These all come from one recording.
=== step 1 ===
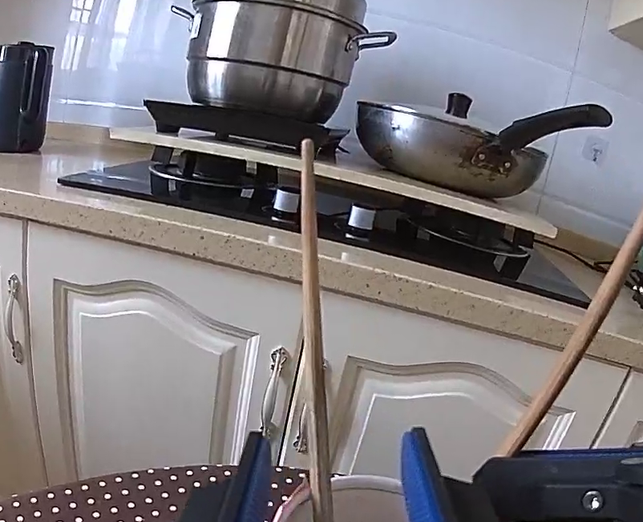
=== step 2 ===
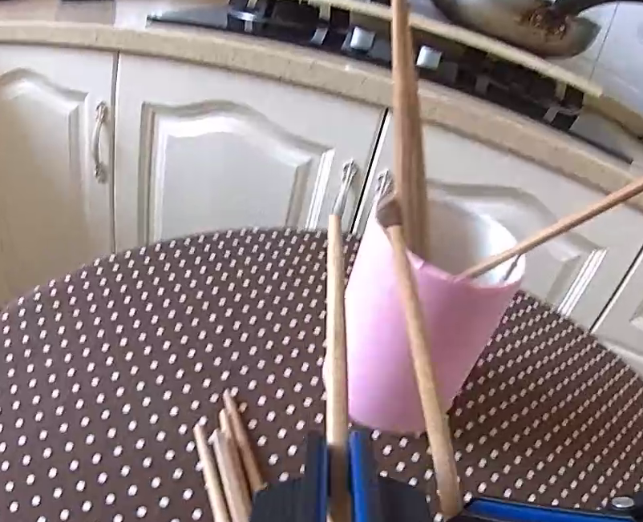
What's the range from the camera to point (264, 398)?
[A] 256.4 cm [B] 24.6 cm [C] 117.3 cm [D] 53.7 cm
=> [B] 24.6 cm
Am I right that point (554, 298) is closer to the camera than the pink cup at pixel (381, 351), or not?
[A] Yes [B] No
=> [B] No
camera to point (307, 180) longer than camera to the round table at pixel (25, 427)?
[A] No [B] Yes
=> [B] Yes
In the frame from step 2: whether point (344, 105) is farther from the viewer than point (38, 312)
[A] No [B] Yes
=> [B] Yes
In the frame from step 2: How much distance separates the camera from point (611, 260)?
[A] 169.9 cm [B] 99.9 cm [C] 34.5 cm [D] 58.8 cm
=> [D] 58.8 cm
